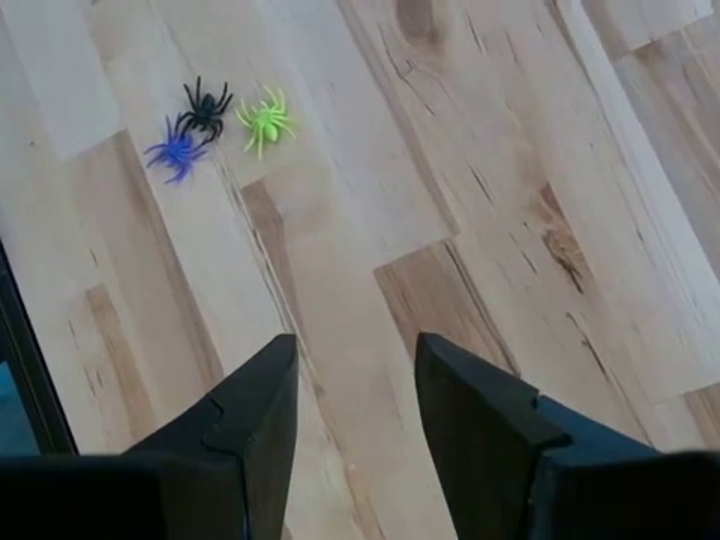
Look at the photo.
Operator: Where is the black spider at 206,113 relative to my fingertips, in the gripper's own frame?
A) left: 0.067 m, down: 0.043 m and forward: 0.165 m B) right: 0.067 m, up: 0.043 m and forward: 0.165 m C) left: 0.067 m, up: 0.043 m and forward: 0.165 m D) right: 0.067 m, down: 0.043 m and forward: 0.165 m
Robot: C
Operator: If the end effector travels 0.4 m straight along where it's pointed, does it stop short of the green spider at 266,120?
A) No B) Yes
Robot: A
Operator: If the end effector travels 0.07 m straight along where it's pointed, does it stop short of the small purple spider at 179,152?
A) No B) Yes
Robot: B
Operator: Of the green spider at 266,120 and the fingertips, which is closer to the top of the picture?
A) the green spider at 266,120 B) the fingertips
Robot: A
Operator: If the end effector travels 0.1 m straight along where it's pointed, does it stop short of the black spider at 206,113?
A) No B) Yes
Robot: B
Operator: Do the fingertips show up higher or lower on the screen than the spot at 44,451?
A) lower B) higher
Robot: B
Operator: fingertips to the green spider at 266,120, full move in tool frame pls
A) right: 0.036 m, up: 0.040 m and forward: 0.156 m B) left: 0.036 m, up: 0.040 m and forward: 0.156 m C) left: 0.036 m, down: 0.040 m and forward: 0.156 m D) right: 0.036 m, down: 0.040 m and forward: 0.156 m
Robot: B
